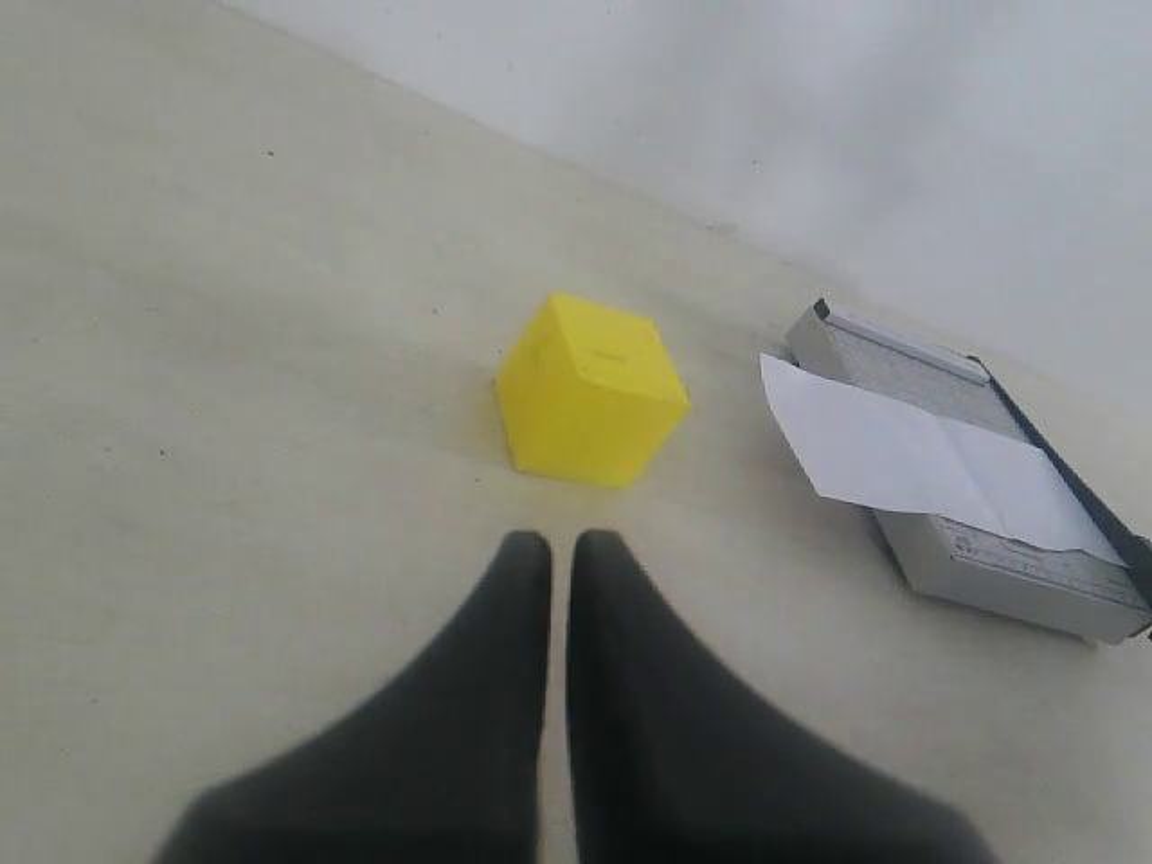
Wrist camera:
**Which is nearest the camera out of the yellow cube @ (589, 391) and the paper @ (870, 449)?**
yellow cube

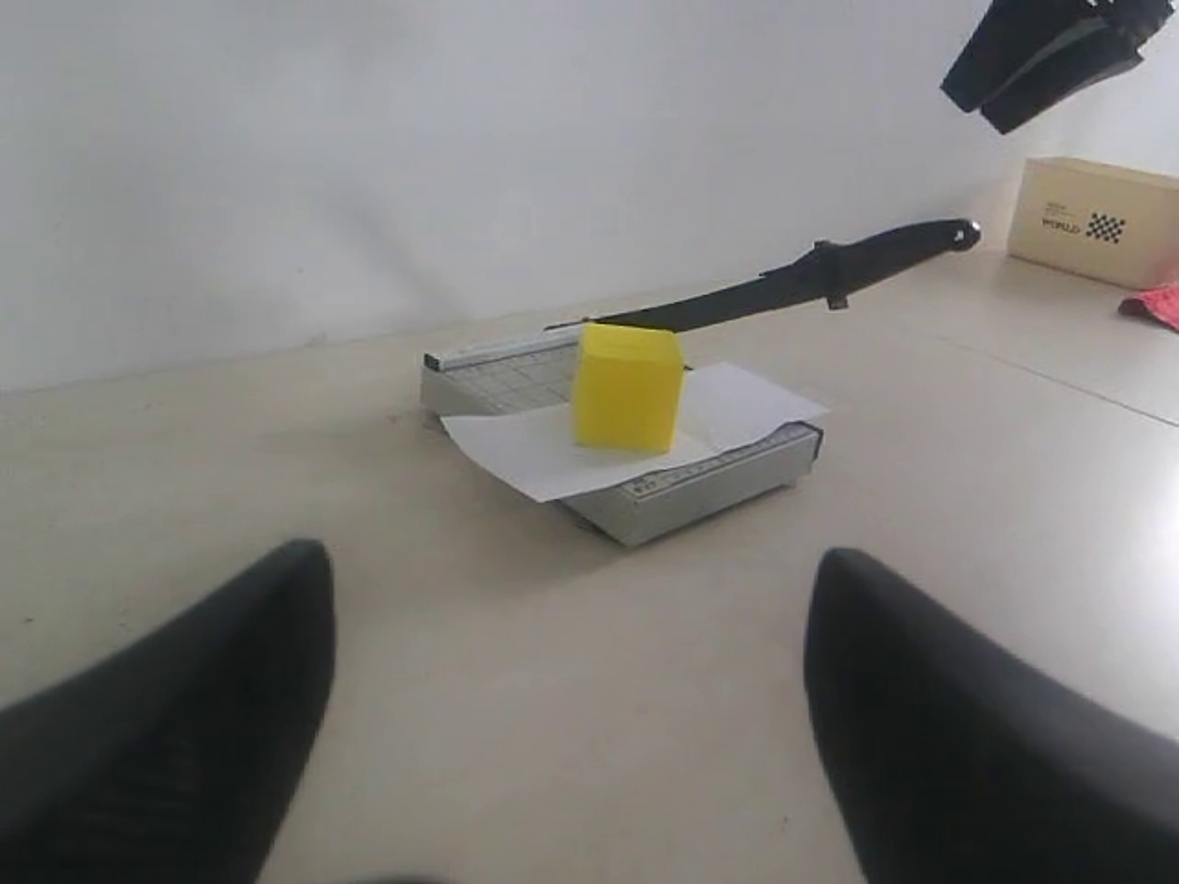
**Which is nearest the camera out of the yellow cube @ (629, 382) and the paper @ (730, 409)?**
yellow cube

